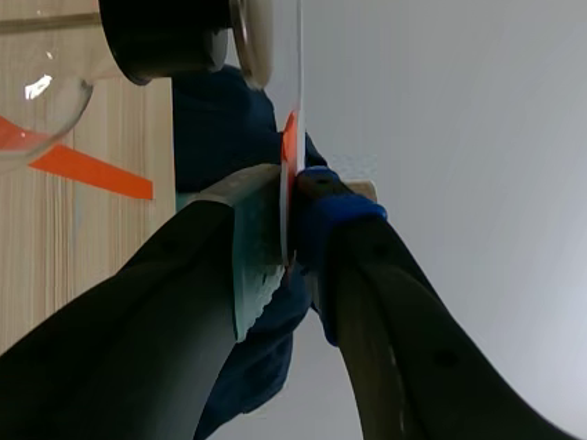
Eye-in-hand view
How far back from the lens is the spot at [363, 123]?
105.8 centimetres
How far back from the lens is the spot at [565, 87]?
97.6 centimetres
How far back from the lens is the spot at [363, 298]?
8.4 centimetres
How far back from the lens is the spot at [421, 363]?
6.6 centimetres
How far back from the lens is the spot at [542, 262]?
126.6 centimetres
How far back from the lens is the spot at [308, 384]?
162.9 centimetres
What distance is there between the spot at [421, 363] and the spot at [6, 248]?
27.1 centimetres
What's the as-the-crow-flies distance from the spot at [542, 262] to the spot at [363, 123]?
58.5 centimetres
